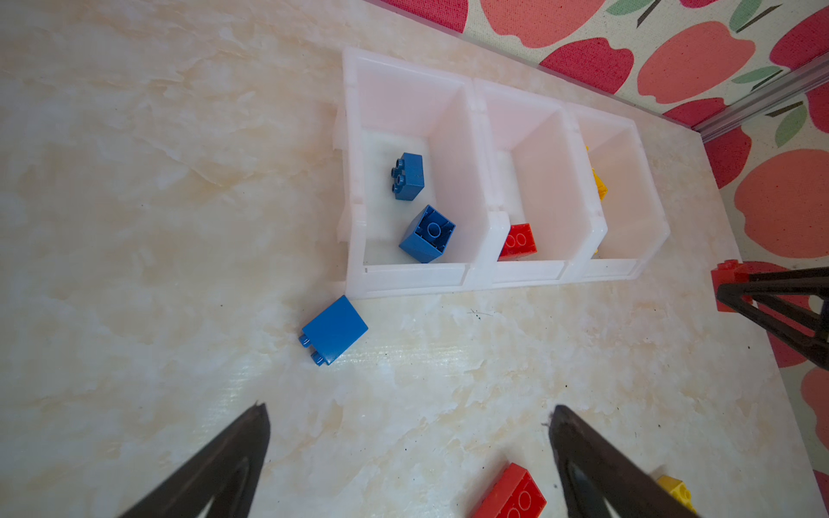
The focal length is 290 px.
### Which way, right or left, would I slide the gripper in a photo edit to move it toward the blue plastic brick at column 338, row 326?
Left

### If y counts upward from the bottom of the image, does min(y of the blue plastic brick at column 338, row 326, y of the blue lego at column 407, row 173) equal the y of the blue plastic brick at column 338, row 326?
Yes

